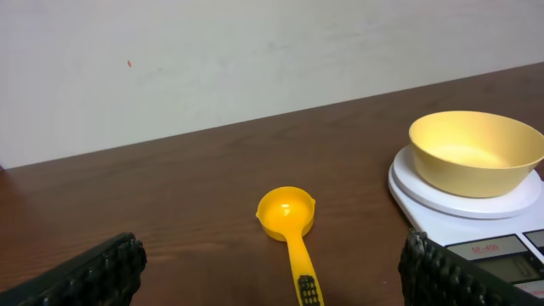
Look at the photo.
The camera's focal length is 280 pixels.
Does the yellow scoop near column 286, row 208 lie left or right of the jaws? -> right
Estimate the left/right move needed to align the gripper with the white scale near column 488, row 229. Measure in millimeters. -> right: 200mm
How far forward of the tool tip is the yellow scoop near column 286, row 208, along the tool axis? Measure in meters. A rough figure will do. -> ~0.20m
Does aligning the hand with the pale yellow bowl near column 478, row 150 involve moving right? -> yes
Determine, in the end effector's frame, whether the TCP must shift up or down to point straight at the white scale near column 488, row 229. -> down
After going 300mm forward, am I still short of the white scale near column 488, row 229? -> no
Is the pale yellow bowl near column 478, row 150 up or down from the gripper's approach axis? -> down
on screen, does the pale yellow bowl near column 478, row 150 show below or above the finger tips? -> above
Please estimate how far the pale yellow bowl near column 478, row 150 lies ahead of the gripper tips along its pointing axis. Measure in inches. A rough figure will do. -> ~9in
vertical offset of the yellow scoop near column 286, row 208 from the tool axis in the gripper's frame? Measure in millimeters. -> down: 136mm
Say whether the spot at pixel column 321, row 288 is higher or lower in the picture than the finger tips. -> lower
